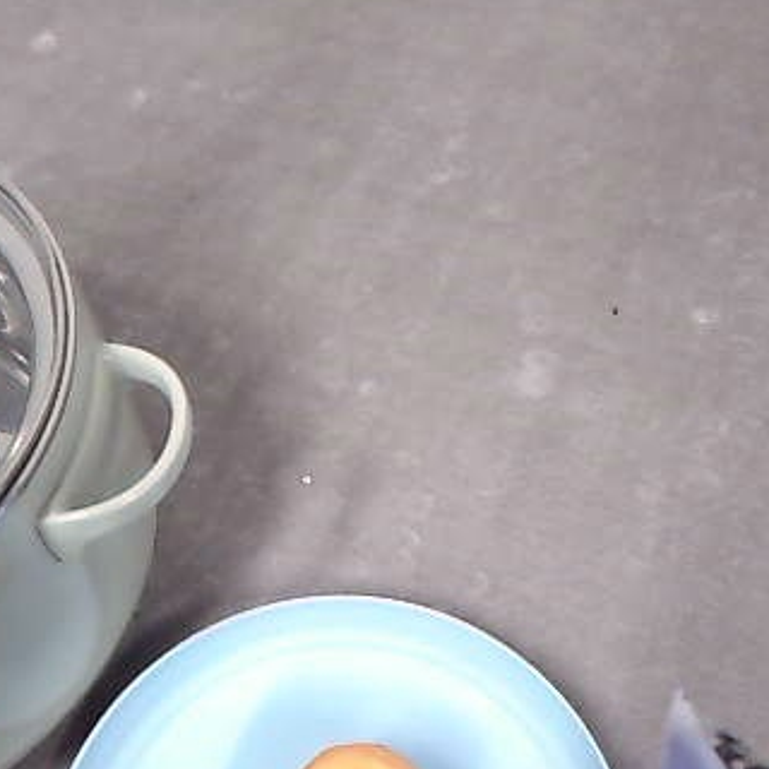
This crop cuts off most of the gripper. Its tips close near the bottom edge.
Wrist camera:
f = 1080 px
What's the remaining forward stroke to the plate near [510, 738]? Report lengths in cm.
23.0
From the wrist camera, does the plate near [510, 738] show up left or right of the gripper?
right
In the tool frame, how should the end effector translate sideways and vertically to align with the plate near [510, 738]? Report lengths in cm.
right by 6.6 and down by 13.9
